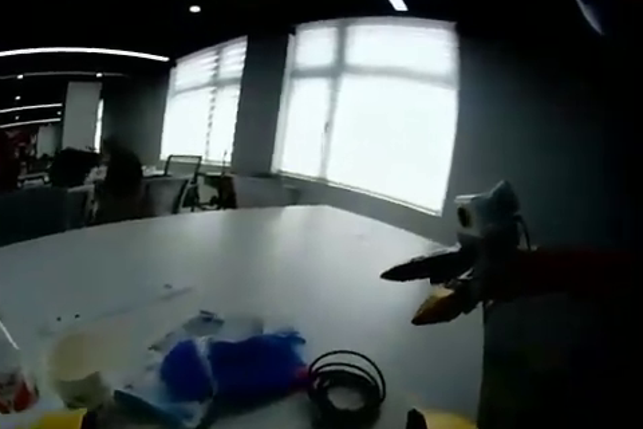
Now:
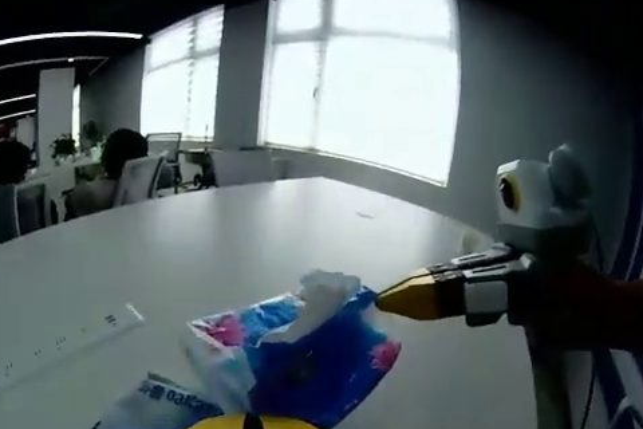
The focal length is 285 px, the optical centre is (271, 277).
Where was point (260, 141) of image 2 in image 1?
[274, 169]
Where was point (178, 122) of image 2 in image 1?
[198, 146]
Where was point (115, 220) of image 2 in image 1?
[158, 225]
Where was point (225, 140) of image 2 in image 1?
[241, 165]
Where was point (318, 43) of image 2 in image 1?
[331, 80]
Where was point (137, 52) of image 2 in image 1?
[163, 75]
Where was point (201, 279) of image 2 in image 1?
[236, 267]
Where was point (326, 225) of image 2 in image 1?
[328, 241]
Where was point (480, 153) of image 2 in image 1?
[473, 185]
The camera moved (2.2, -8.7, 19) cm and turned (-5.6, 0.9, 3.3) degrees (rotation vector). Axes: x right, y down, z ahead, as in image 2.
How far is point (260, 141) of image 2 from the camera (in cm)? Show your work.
In image 1: (274, 169)
Lens distortion: too large to triangulate
Depth by eye: about 269.8 cm
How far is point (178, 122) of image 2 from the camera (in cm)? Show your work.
In image 1: (198, 146)
Lens distortion: too large to triangulate
Depth by eye: about 334.4 cm
